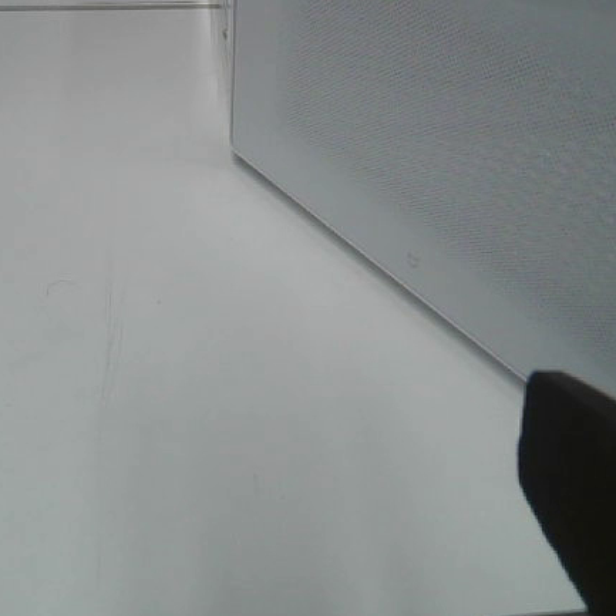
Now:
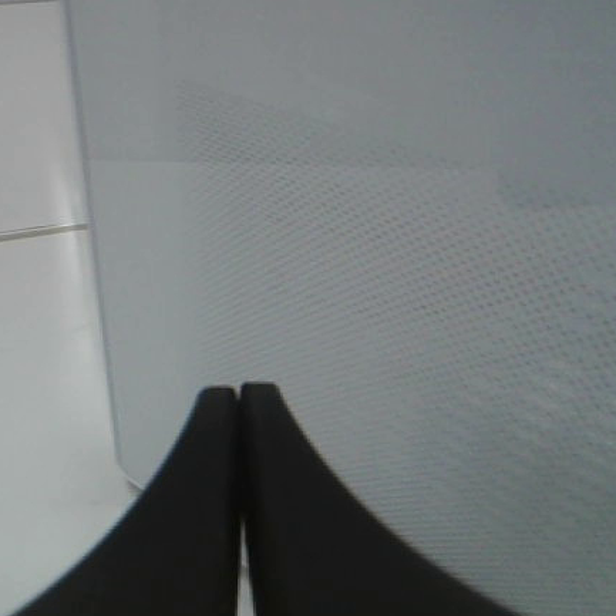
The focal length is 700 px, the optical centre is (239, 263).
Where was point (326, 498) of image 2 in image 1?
on the gripper
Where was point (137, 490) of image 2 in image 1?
[236, 164]
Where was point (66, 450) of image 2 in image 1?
[196, 138]
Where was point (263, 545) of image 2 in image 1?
on the gripper
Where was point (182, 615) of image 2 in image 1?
on the gripper
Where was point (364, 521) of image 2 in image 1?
on the gripper
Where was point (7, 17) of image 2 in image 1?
out of view
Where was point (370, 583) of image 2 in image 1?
on the gripper
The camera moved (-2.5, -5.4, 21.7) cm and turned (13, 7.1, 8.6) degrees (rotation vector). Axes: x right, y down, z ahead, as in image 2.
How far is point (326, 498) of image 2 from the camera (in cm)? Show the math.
In image 1: it moves with the camera, so can't triangulate
Depth by eye ≈ 8.2 cm
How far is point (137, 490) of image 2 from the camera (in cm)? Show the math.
In image 1: (236, 164)
Lens distortion: small
Without the rotation = (236, 164) rotated by (-13, -7.1, -8.6) degrees = (146, 331)
Parallax in y = 331 − 490 = -159 px
Pixels from centre = 331 − 263 = 68 px
Depth = (focal length × move down − pixels from centre × move ahead) / parallax = (700 × (-5.4) − 68 × 21.7) / (-159) = (-3780 − 1475.6) / (-159) = -5255.6 / (-159) = 33.1 cm
